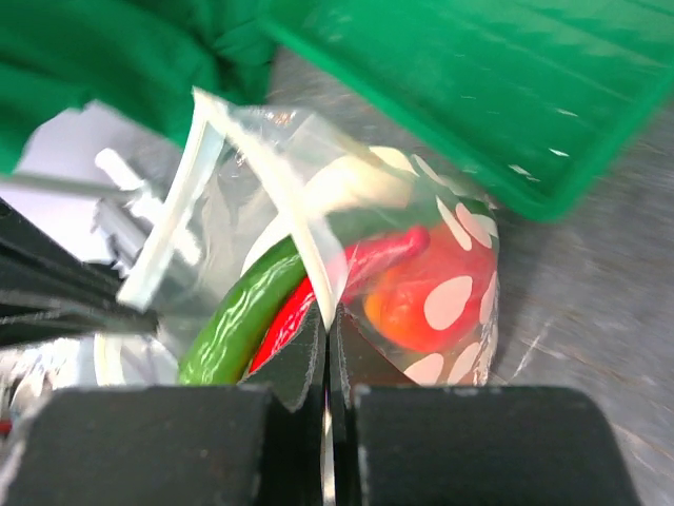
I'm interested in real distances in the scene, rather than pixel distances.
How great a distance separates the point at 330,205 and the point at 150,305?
10.4 cm

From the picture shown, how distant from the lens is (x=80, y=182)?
0.584 meters

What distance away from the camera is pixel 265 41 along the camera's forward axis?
0.483 meters

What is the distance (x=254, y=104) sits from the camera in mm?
501

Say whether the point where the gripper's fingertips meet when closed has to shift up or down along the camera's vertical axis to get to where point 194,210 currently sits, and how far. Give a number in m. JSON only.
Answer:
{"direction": "up", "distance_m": 0.040}

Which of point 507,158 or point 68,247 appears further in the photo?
point 68,247

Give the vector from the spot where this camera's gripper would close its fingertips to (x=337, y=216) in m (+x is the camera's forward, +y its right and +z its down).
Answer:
(0.011, 0.003, -0.035)

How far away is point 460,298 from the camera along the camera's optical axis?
0.647 feet

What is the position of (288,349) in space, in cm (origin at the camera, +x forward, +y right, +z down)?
(9.9, -1.1, 2.3)

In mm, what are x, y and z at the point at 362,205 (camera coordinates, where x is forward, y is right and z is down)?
(171, 12, -20)

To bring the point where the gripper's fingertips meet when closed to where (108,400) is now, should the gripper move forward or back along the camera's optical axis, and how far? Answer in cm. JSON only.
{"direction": "back", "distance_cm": 11.5}

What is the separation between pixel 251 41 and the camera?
478 mm

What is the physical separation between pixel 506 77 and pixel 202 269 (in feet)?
0.931

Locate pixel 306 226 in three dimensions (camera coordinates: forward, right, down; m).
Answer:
(0.139, -0.009, -0.009)

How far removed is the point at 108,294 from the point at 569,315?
0.300 m

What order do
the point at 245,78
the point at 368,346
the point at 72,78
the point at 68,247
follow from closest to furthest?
the point at 368,346, the point at 72,78, the point at 245,78, the point at 68,247

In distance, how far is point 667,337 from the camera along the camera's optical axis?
26.6cm

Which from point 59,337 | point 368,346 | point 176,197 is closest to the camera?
point 368,346

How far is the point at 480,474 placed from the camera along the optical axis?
0.098 feet

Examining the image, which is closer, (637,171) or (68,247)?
(637,171)

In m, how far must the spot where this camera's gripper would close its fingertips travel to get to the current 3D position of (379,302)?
0.028

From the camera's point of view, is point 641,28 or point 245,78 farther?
point 245,78

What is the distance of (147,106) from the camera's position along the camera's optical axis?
0.491 m

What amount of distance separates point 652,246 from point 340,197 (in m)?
0.235

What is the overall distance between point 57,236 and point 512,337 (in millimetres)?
840

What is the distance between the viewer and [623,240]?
28.2 cm

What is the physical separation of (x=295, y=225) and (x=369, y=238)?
0.123 feet
